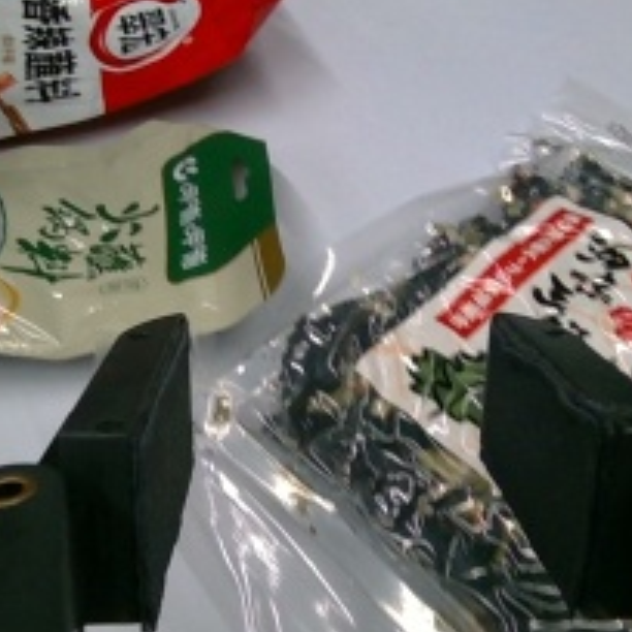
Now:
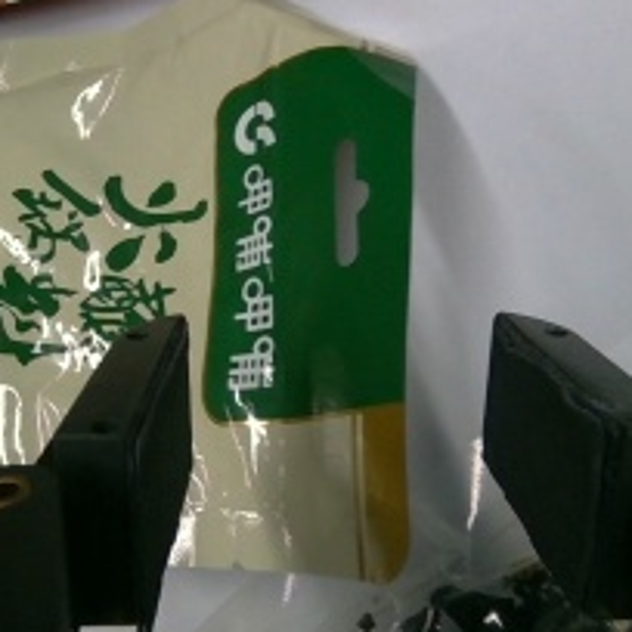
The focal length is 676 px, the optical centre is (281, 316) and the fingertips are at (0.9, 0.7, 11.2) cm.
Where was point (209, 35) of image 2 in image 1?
[153, 140]
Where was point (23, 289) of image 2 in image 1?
[49, 250]
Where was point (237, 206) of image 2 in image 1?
[177, 200]
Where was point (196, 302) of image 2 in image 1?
[157, 246]
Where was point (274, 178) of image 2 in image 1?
[198, 185]
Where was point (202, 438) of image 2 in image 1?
[169, 293]
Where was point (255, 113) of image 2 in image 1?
[185, 163]
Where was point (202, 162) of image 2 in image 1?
[154, 190]
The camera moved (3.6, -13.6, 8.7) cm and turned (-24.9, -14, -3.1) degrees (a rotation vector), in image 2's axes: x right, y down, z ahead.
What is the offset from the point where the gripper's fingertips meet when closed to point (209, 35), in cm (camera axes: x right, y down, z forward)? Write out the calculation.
In image 1: (153, 140)
Lens distortion: small
With the camera's turn undone = (153, 140) rotated by (24.9, 14, 3.1) degrees = (333, -239)
Shift in y = -239 - 35 = -274 px
Pixels from centre = -239 - 316 = -555 px
Depth = (focal length * move down - pixels from centre * move ahead) / shift = (676 * (-13.6) - (-555) * 8.7) / (-274) = (-9193.6 - (-4828.5)) / (-274) = -4365.1 / (-274) = 15.9 cm
Right of the camera = (x - centre x) * depth / focal length = (209 - 281) * 15.9 / 676 = -1.7 cm
Down from the camera = (y - centre y) * depth / focal length = (35 - 316) * 15.9 / 676 = -6.6 cm
From the fingertips = (right, down, depth) - fingertips = (-1.7, -6.6, 15.9) - (0.9, 0.7, 11.2) = (-2.6, -7.3, 4.7) cm
Would closing now pinch that exact spot? no
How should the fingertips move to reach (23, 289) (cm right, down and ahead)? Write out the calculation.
In image 1: (49, 250)
Lens distortion: small
With the camera's turn undone = (49, 250) rotated by (24.9, 14, 3.1) degrees = (217, -79)
Shift in y = -79 - 289 = -368 px
Pixels from centre = -79 - 316 = -395 px
Depth = (focal length * move down - pixels from centre * move ahead) / shift = (676 * (-13.6) - (-395) * 8.7) / (-368) = (-9193.6 - (-3436.5)) / (-368) = -5757.1 / (-368) = 15.6 cm
Right of the camera = (x - centre x) * depth / focal length = (23 - 281) * 15.6 / 676 = -6.0 cm
Down from the camera = (y - centre y) * depth / focal length = (289 - 316) * 15.6 / 676 = -0.6 cm
From the fingertips = (right, down, depth) - fingertips = (-6.0, -0.6, 15.6) - (0.9, 0.7, 11.2) = (-6.9, -1.3, 4.4) cm
Would closing now pinch that exact spot? no
